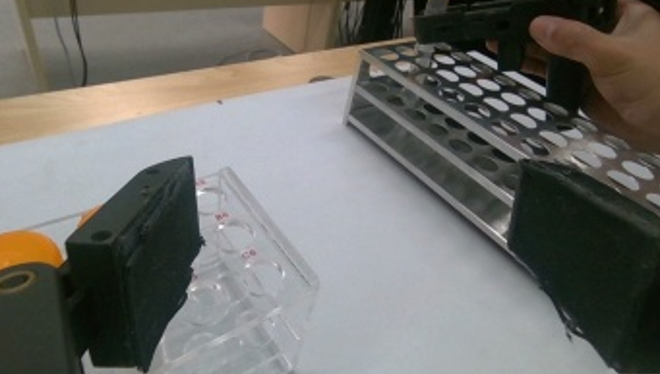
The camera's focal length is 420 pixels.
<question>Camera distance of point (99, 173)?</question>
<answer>Somewhere near 285 mm.</answer>
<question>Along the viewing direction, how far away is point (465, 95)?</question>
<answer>Point (465, 95) sits about 309 mm away.</answer>
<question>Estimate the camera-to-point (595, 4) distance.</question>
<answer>It's 288 mm away.</answer>
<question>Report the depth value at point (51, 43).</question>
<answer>I'd estimate 1652 mm.</answer>
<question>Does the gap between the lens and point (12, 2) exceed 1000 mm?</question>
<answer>yes</answer>
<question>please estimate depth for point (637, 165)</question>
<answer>It's 275 mm away.</answer>
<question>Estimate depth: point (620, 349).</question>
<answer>The camera is 71 mm from point (620, 349).</answer>
